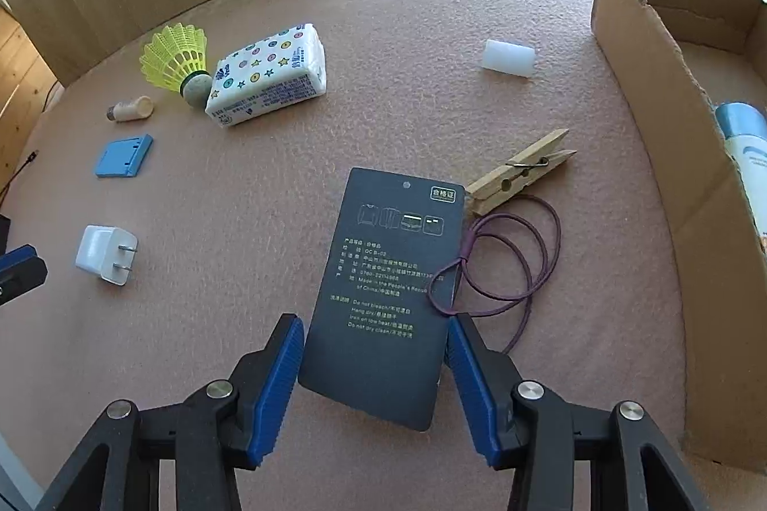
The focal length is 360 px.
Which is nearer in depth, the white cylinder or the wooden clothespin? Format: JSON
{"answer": "wooden clothespin"}
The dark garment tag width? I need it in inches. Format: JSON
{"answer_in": 1.5}
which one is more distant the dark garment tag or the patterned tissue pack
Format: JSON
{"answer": "patterned tissue pack"}
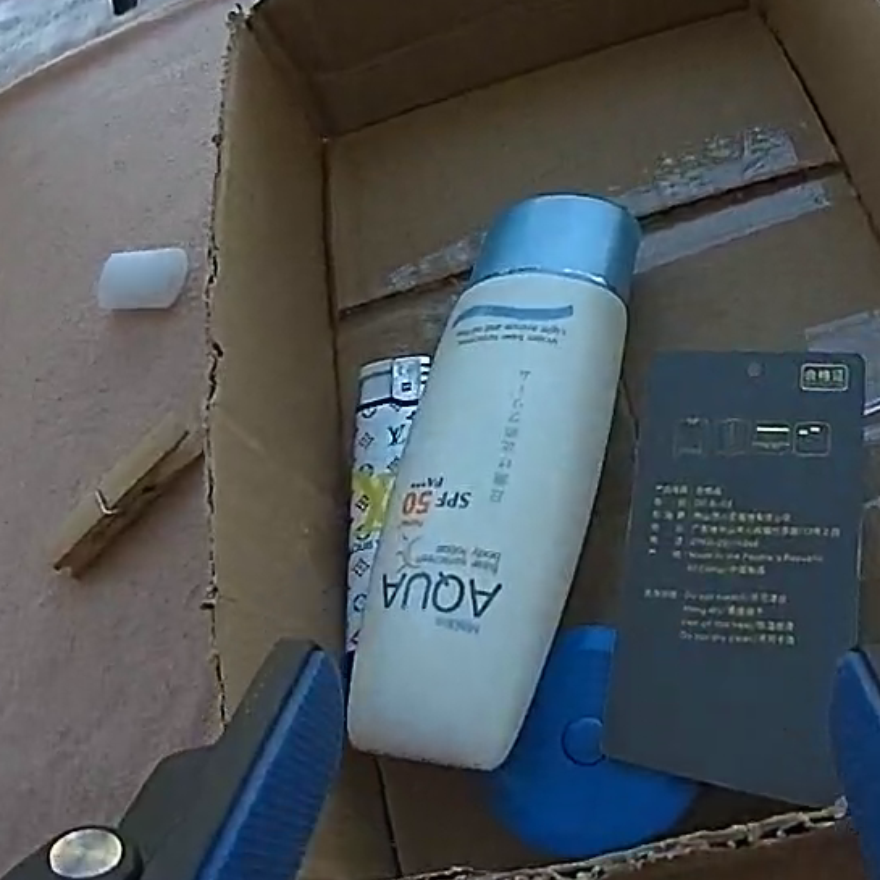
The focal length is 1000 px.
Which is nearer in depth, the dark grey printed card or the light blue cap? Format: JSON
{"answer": "dark grey printed card"}
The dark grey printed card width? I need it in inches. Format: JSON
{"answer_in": 1.9}
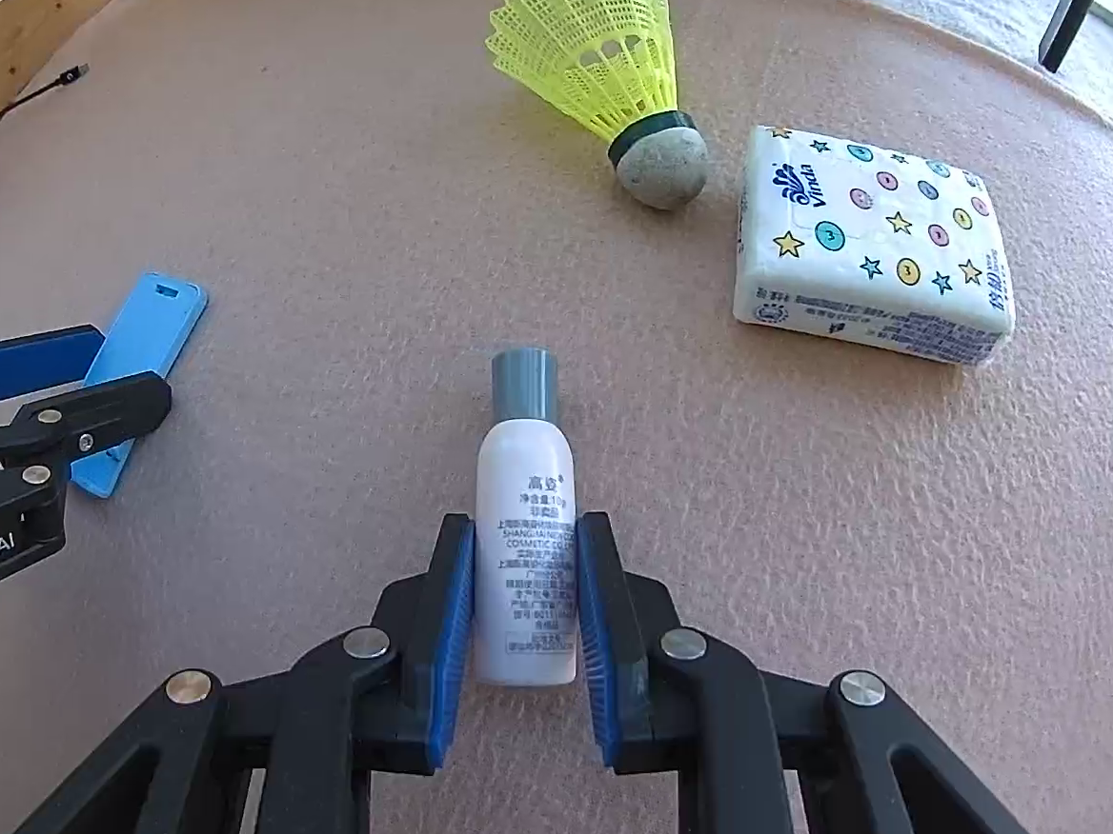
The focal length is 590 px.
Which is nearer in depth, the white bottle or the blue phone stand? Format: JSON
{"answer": "white bottle"}
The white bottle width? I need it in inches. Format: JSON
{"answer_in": 0.8}
